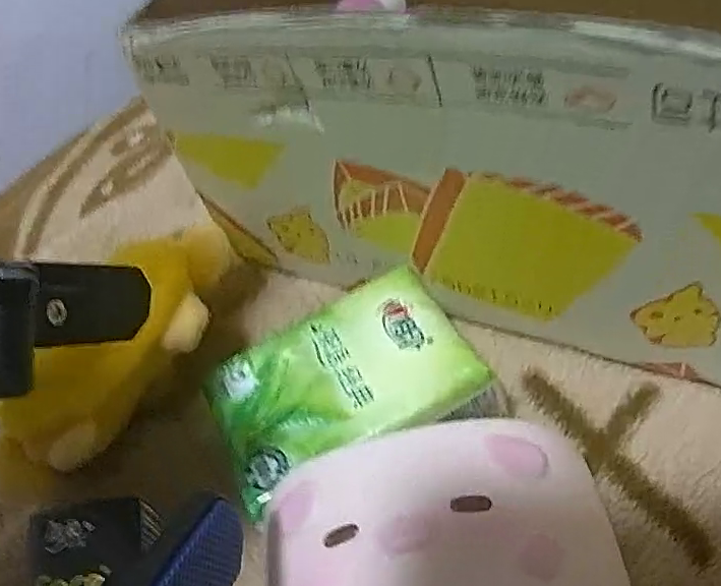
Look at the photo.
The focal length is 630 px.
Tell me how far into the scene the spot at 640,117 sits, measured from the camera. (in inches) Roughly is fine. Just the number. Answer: 4
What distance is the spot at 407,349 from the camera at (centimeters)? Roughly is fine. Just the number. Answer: 17
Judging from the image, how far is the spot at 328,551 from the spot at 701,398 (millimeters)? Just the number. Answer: 117
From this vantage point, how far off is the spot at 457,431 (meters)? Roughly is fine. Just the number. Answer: 0.12
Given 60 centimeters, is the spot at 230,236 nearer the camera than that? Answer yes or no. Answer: yes
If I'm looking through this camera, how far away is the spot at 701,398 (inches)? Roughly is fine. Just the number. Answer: 6
